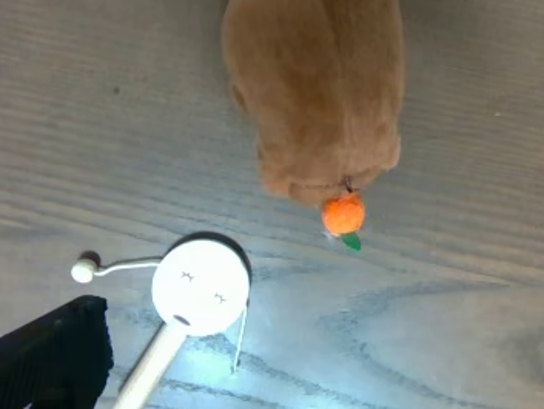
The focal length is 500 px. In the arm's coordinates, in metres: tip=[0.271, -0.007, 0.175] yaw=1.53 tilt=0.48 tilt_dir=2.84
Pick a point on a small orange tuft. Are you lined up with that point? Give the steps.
Small orange tuft: at (345, 207)
Going straight down, the gripper lands at: (295, 211)
Offset right in the image ≈ 0.022 m
Offset up in the image ≈ 0.007 m
Image right, in the arm's axes = (cos(yaw), sin(yaw)) = (cos(1.53), sin(1.53)) = (0.041, 0.999)
Image up, in the arm's axes = (-sin(yaw), cos(yaw)) = (-0.999, 0.041)
Move = offset right × image right + offset up × image up = 0.022 × (0.041, 0.999) + 0.007 × (-0.999, 0.041) = (-0.006, 0.022) m
New position = tip + move = (0.271, -0.007) + (-0.006, 0.022) = (0.265, 0.015) m
Distance to move = √((-0.006)² + 0.022²) = 0.023 m
Lined up (within 0.02 m)? 0.023 ≥ 0.02, so no
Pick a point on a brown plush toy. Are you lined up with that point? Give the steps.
Brown plush toy: at (312, 28)
Going straight down, the gripper lands at: (295, 211)
Offset right in the image ≈ 0.003 m
Offset up in the image ≈ 0.081 m
Image right, in the arm's axes = (cos(yaw), sin(yaw)) = (cos(1.53), sin(1.53)) = (0.041, 0.999)
Image up, in the arm's axes = (-sin(yaw), cos(yaw)) = (-0.999, 0.041)
Move = offset right × image right + offset up × image up = 0.003 × (0.041, 0.999) + 0.081 × (-0.999, 0.041) = (-0.081, 0.006) m
New position = tip + move = (0.271, -0.007) + (-0.081, 0.006) = (0.190, -0.001) m
Distance to move = √((-0.081)² + 0.006²) = 0.081 m
Lined up (within 0.02 m)? 0.081 ≥ 0.02, so no
